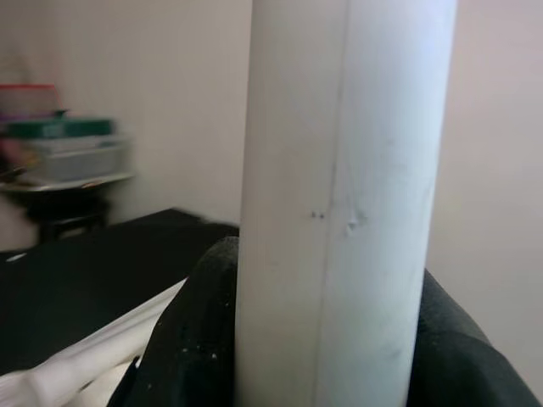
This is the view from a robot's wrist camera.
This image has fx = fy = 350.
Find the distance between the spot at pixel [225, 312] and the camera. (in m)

around 0.064 m

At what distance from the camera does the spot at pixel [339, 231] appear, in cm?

around 6.1 cm

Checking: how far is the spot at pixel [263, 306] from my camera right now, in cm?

around 6.0 cm

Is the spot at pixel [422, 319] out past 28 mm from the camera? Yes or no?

yes

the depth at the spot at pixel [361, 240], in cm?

around 6.1 cm

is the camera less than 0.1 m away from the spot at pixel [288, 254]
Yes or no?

yes

